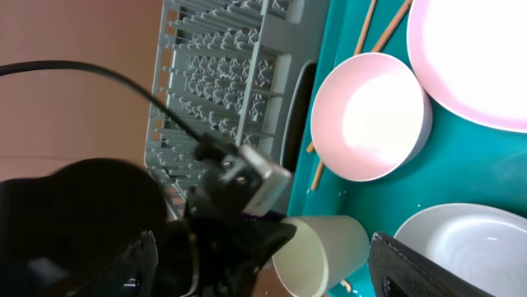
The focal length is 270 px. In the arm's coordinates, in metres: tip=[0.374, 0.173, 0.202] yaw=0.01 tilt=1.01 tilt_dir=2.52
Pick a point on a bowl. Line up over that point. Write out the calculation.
Bowl: at (372, 108)
Going straight down, the gripper lands at: (439, 209)
Gap right in the image ≈ -0.070 m
Gap up in the image ≈ 0.094 m
Image right, in the arm's axes = (cos(yaw), sin(yaw)) = (cos(0.01), sin(0.01)) = (1.000, 0.010)
Image up, in the arm's axes = (-sin(yaw), cos(yaw)) = (-0.010, 1.000)
Move = gap right × image right + gap up × image up = -0.070 × (1.000, 0.010) + 0.094 × (-0.010, 1.000) = (-0.071, 0.093) m
Target = tip + move = (0.374, 0.173) + (-0.071, 0.093) = (0.303, 0.266) m
Distance to move = √((-0.071)² + 0.093²) = 0.117 m
Lined up before moving (within 0.02 m)? 0.117 ≥ 0.02, so no
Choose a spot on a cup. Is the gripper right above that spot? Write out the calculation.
Cup: at (324, 252)
Going straight down, the gripper lands at: (439, 209)
Gap right in the image ≈ -0.083 m
Gap up in the image ≈ -0.045 m
Image right, in the arm's axes = (cos(yaw), sin(yaw)) = (cos(0.01), sin(0.01)) = (1.000, 0.010)
Image up, in the arm's axes = (-sin(yaw), cos(yaw)) = (-0.010, 1.000)
Move = gap right × image right + gap up × image up = -0.083 × (1.000, 0.010) + (-0.045) × (-0.010, 1.000) = (-0.083, -0.046) m
Target = tip + move = (0.374, 0.173) + (-0.083, -0.046) = (0.291, 0.127) m
Distance to move = √((-0.083)² + (-0.046)²) = 0.095 m
Lined up (within 0.02 m)? 0.095 ≥ 0.02, so no
